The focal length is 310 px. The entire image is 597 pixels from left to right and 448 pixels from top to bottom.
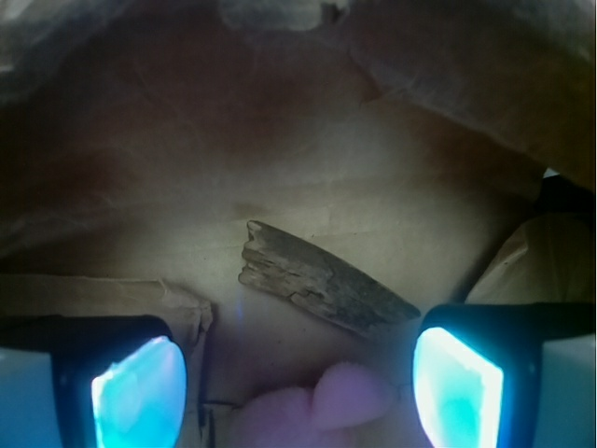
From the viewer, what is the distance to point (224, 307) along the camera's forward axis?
113mm

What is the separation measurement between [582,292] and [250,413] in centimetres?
13.7

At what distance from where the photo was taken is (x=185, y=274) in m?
0.11

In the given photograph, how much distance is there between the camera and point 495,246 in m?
0.12

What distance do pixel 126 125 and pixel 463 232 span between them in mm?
125

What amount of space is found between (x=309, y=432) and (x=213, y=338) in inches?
1.85

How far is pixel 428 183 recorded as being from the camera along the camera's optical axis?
0.389 feet

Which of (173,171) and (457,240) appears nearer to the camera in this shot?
(173,171)

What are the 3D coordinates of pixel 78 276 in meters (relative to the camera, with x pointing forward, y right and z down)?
(0.103, -0.071, 0.017)

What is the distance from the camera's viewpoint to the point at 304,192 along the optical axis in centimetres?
11.4

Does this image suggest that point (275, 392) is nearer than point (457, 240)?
Yes

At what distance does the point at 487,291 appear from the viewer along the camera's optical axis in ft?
0.38

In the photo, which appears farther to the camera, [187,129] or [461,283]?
[461,283]

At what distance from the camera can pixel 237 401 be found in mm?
110

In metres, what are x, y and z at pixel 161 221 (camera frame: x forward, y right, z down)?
(0.110, -0.044, -0.002)

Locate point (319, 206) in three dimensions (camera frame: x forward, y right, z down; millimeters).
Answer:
(116, 14, -8)

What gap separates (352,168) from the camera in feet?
0.37

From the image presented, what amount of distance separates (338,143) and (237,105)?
3.7 cm

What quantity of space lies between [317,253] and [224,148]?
4.7 centimetres

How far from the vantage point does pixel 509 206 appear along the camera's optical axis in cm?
12.1
